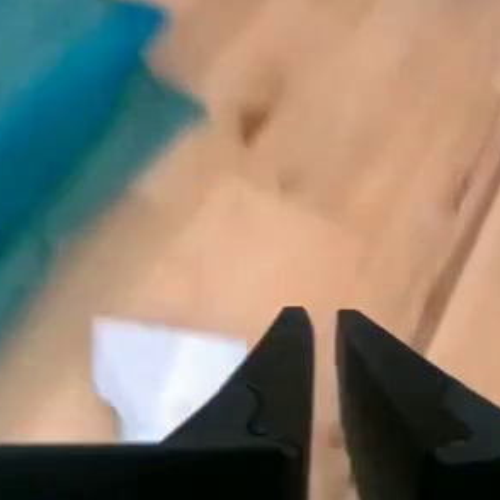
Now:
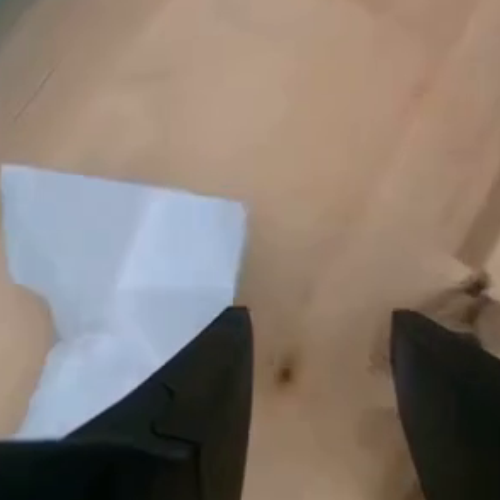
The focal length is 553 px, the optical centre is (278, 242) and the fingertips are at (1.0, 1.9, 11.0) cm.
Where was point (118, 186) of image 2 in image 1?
[168, 334]
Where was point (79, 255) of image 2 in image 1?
[141, 379]
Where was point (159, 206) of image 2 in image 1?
[193, 346]
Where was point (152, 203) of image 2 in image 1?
[189, 344]
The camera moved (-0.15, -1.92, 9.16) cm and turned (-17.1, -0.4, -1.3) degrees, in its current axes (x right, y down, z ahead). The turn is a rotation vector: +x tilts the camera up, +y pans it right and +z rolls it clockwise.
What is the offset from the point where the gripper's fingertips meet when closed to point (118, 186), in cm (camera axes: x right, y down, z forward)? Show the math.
Same point in image 1: (168, 334)
Lens distortion: small
Corrected for the turn = (168, 334) rotated by (17.1, 0.4, 1.3) degrees = (172, 165)
Shift in x = 172 - 118 = 54 px
Pixels from centre = 172 - 278 = -106 px
Depth = (focal length * move right - pixels from centre * move ahead) / shift = (553 * (-0.15) - (-106) * 9.16) / 54 = (-82.95 - (-970.96)) / 54 = 888.01 / 54 = 16.4 cm
Right of the camera = (x - centre x) * depth / focal length = (118 - 278) * 16.4 / 553 = -4.7 cm
Down from the camera = (y - centre y) * depth / focal length = (186 - 242) * 16.4 / 553 = -1.7 cm
Offset = (right, down, depth) - fingertips = (-4.7, -1.7, 16.4) - (1.0, 1.9, 11.0) = (-5.7, -3.6, 5.4) cm
Between the fingers? no
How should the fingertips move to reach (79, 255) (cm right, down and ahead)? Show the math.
Same point in image 1: (141, 379)
Lens distortion: small
Corrected for the turn = (141, 379) rotated by (17.1, 0.4, 1.3) degrees = (148, 208)
Shift in x = 148 - 79 = 69 px
Pixels from centre = 148 - 278 = -130 px
Depth = (focal length * move right - pixels from centre * move ahead) / shift = (553 * (-0.15) - (-130) * 9.16) / 69 = (-82.95 - (-1190.8)) / 69 = 1107.85 / 69 = 16.1 cm
Right of the camera = (x - centre x) * depth / focal length = (79 - 278) * 16.1 / 553 = -5.8 cm
Down from the camera = (y - centre y) * depth / focal length = (255 - 242) * 16.1 / 553 = 0.4 cm
Offset = (right, down, depth) - fingertips = (-5.8, 0.4, 16.1) - (1.0, 1.9, 11.0) = (-6.8, -1.5, 5.1) cm
Between the fingers? no
